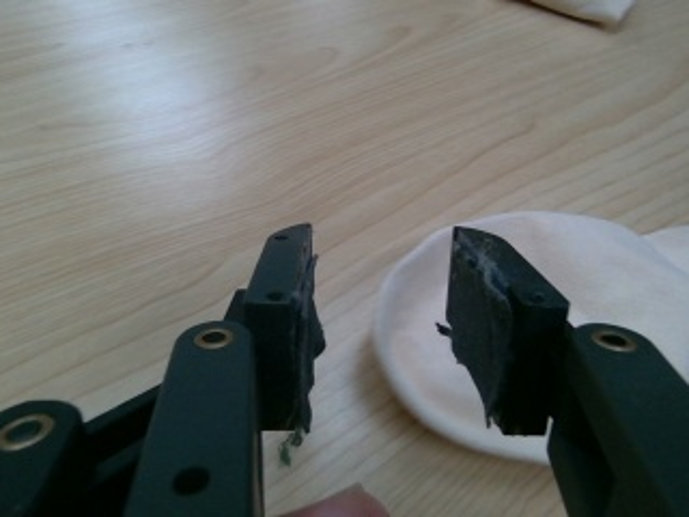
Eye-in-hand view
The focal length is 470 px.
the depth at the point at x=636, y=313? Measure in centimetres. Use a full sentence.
The distance from the camera to the point at x=636, y=313 is 14.8 cm.
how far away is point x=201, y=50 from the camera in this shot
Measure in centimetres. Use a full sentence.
Relative to the camera, point x=201, y=50 sits at a depth of 22.5 cm.
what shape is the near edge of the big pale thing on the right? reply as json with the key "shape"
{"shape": "rounded"}
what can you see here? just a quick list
black gripper jaws, pale item with a curved edge, wood-grain surface, bit of something pale at the top, something pinkish at the bottom
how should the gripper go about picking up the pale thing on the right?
pinch it gently by the edge
